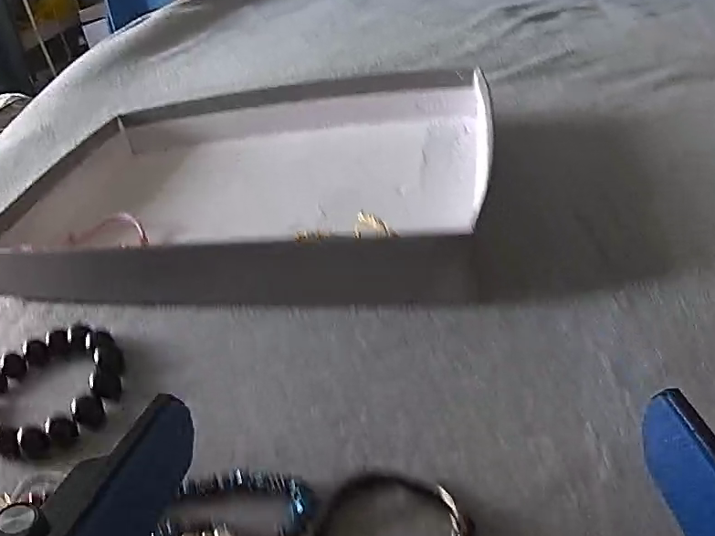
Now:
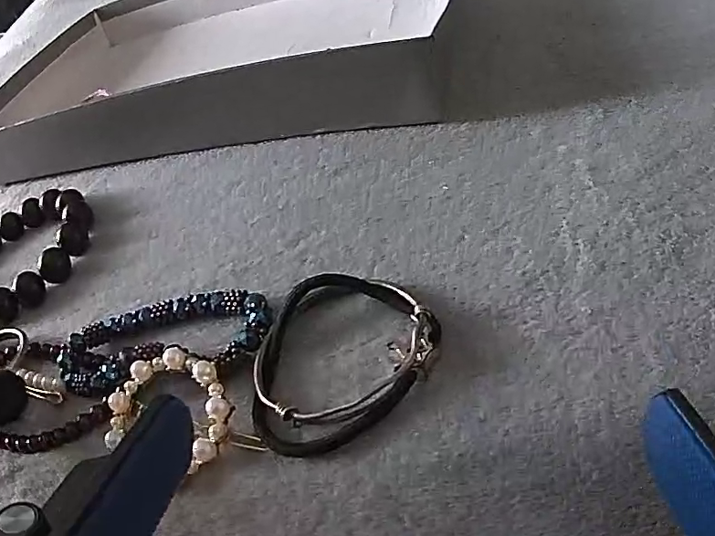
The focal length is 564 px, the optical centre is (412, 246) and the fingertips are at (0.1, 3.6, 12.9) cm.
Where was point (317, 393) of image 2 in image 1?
out of view
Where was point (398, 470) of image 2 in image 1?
out of view
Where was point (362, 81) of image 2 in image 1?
[401, 265]
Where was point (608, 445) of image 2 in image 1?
out of view
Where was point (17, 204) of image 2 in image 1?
[43, 329]
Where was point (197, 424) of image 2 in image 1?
out of view
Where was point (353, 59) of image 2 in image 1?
[392, 247]
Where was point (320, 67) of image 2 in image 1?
[358, 251]
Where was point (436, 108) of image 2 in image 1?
[472, 289]
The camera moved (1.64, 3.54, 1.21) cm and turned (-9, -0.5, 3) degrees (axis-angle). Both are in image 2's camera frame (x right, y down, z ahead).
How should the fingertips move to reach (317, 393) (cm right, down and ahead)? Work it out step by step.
Match in image 1: out of view, so can't triangulate
Estimated depth ~ 14.2 cm
Right of the camera = (x - centre x) * depth / focal length = (317 - 412) * 14.2 / 564 = -2.4 cm
Down from the camera = (y - centre y) * depth / focal length = (393 - 246) * 14.2 / 564 = 3.7 cm
Offset = (right, down, depth) - fingertips = (-2.4, 3.7, 14.2) - (0.1, 3.6, 12.9) = (-2.5, 0.1, 1.3) cm
Would the fingertips close on that exact spot? maybe
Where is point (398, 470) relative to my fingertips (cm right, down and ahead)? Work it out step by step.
Match in image 1: out of view, so can't triangulate
Estimated depth ~ 12.2 cm
Right of the camera ~ -0.3 cm
Down from the camera ~ 5.1 cm
Offset = (right, down, depth) - fingertips = (-0.3, 5.1, 12.2) - (0.1, 3.6, 12.9) = (-0.4, 1.5, -0.7) cm
Would the fingertips close on that exact spot? maybe
